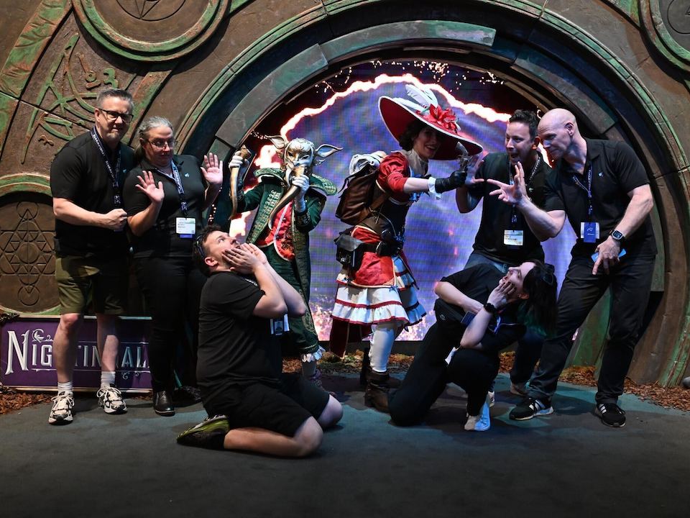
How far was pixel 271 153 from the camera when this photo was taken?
579 cm

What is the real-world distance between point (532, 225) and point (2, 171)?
328 centimetres

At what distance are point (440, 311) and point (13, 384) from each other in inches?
104

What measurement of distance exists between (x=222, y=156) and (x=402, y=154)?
122 centimetres

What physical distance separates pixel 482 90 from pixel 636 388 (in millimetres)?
2458

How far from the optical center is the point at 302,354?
15.4 feet

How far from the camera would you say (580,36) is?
206 inches

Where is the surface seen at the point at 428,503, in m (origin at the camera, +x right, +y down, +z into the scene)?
(0.34, 0.98, 3.11)

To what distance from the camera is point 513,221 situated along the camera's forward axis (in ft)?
14.8

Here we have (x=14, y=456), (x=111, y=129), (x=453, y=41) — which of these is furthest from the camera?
(x=453, y=41)

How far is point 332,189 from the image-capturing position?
4.92 meters

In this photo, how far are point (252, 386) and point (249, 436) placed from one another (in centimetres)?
23

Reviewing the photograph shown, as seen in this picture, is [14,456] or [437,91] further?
[437,91]

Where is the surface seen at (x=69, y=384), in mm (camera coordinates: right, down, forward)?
(-1553, 707, 4377)

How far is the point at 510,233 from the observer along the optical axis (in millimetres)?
4488

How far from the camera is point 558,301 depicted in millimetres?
4485

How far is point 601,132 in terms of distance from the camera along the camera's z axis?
536cm

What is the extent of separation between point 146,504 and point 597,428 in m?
2.51

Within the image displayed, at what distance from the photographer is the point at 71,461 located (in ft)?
11.7

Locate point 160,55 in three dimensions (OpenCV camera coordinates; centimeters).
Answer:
(-119, -131, 500)

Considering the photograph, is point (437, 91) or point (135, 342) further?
point (437, 91)

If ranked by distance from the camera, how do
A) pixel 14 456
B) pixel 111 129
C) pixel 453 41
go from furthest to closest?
pixel 453 41
pixel 111 129
pixel 14 456
